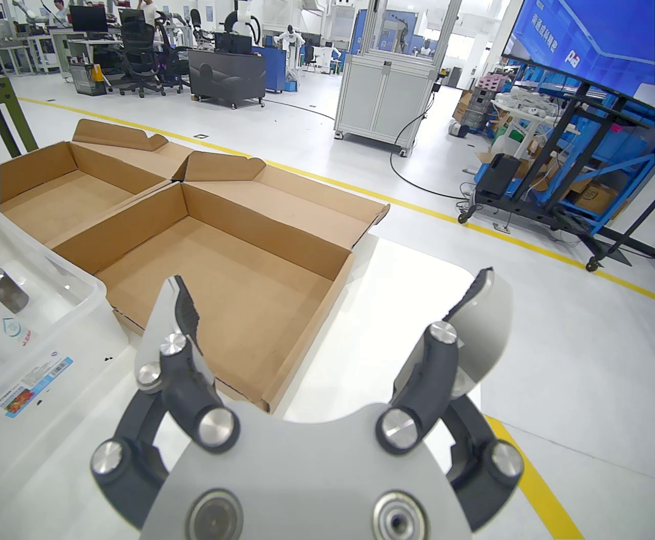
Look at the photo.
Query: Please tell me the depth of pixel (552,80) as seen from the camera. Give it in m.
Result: The camera is 2.440 meters from pixel (552,80).
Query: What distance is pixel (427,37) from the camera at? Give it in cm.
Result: Pixel (427,37) sits about 273.6 centimeters away.
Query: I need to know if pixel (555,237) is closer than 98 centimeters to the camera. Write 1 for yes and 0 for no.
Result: 0
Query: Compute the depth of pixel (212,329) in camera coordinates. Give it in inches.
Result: Maybe 12.1 inches.
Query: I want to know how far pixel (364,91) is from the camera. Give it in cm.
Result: Roughly 255.1 centimeters.
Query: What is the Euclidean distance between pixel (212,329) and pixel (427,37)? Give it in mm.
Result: Looks like 3932 millimeters.
